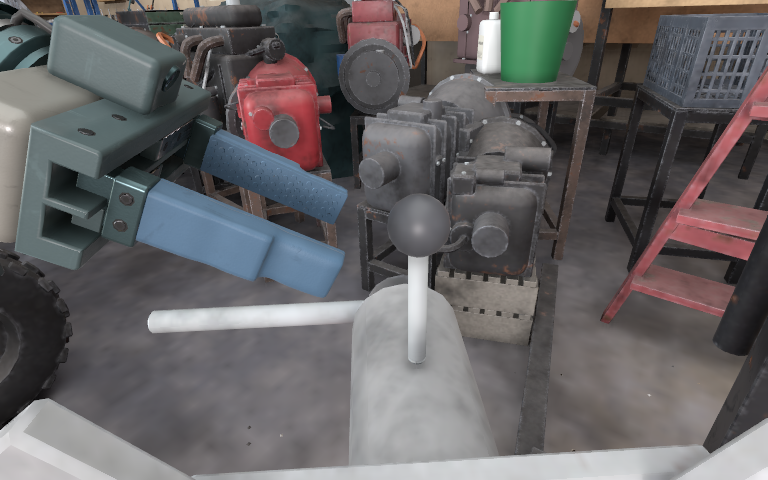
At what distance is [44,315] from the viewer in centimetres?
118.1

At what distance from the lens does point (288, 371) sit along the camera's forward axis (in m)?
1.34

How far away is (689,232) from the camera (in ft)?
3.91

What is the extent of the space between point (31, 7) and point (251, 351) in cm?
981.4

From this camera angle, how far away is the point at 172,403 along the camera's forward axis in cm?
124.2

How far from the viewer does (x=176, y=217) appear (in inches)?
5.87

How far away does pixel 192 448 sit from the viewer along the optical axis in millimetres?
1110

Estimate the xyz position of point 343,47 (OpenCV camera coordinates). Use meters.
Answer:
(-0.251, -1.194, 2.625)

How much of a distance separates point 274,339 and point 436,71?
13.875 feet

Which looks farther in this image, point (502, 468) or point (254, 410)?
point (254, 410)

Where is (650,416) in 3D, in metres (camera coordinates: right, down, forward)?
(0.731, 0.484, 1.161)

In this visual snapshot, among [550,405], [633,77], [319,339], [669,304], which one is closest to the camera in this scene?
[550,405]

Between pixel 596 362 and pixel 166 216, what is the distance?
1465mm

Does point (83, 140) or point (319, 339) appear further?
point (319, 339)

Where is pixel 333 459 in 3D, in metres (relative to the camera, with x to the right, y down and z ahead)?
(-0.128, 0.556, 1.073)

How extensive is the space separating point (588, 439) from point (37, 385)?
5.040 feet

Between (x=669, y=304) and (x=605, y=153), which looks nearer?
(x=669, y=304)

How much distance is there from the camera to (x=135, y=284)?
1809 millimetres

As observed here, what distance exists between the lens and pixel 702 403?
119.4cm

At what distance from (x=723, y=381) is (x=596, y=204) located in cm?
133.2

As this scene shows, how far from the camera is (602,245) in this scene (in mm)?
2002

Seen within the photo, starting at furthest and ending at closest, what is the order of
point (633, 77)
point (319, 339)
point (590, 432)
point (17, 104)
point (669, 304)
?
point (633, 77), point (669, 304), point (319, 339), point (590, 432), point (17, 104)

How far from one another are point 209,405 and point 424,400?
1216 millimetres
